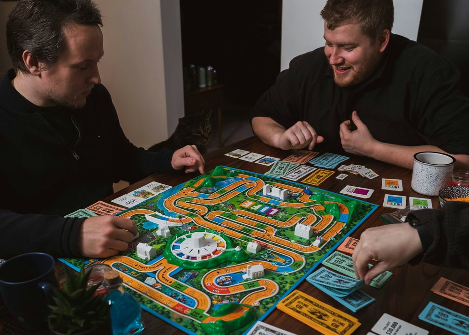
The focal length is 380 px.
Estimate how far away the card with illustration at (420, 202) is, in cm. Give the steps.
Opposite edges: (409, 203), (432, 203)
Physical span ≈ 7.6 cm
Apparent span = 432 - 409 = 23 px
Distance from the camera = focal length * physical span / apparent span = 380 * 7.6 / 23 = 125.6 cm
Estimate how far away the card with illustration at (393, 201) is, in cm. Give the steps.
Opposite edges: (383, 200), (406, 203)
Physical span ≈ 7.7 cm
Apparent span = sqrt((406 - 383)^2 + (203 - 200)^2) = 23 px
Distance from the camera = focal length * physical span / apparent span = 380 * 7.7 / 23 = 127.2 cm
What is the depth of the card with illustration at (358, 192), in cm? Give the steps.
Opposite edges: (341, 190), (371, 194)
Physical span ≈ 11.0 cm
Apparent span = sqrt((371 - 341)^2 + (194 - 190)^2) = 30 px
Distance from the camera = focal length * physical span / apparent span = 380 * 11.0 / 30 = 139.3 cm
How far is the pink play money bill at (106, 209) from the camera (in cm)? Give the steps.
Opposite edges: (86, 208), (126, 208)
Physical span ≈ 12.9 cm
Apparent span = 126 - 86 = 40 px
Distance from the camera = focal length * physical span / apparent span = 380 * 12.9 / 40 = 122.5 cm
